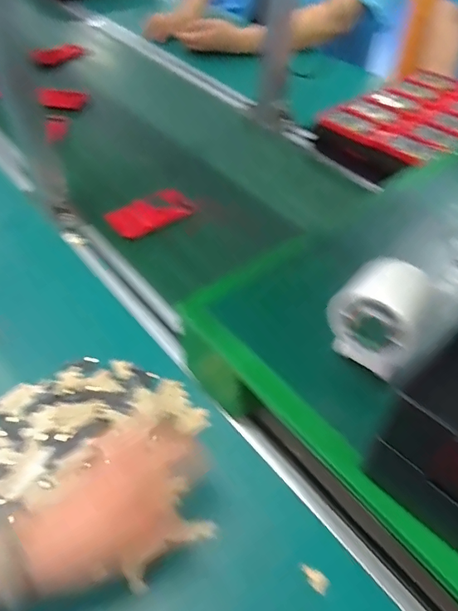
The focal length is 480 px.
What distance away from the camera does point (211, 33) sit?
1087 millimetres

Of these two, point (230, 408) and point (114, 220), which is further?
point (114, 220)

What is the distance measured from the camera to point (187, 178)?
1.248m

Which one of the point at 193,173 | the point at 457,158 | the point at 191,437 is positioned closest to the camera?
the point at 191,437

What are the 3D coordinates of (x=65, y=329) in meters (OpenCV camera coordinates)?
(-0.322, 0.046, 0.942)

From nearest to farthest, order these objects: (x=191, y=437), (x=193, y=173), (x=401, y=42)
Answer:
(x=191, y=437)
(x=193, y=173)
(x=401, y=42)

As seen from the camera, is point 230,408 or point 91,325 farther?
point 91,325

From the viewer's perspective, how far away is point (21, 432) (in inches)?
19.00

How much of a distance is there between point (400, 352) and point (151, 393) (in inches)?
10.61

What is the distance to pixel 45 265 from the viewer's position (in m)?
0.833

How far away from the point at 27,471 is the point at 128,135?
0.813 m

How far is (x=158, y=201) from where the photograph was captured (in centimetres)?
72.1

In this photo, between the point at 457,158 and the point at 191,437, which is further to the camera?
the point at 457,158

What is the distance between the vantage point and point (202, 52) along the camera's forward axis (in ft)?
3.713

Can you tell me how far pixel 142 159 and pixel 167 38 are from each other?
28.3 cm

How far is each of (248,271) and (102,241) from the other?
30.8cm

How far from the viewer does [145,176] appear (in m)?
1.183

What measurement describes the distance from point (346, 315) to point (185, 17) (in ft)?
3.437

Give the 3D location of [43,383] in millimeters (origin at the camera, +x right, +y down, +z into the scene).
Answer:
(-202, 85, 522)

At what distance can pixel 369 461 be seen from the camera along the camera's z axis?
1.138 ft

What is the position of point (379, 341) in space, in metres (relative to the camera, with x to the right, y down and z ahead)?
(0.114, 0.027, 0.363)

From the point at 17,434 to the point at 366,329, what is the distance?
1.171 feet

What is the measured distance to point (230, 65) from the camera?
1.179 metres
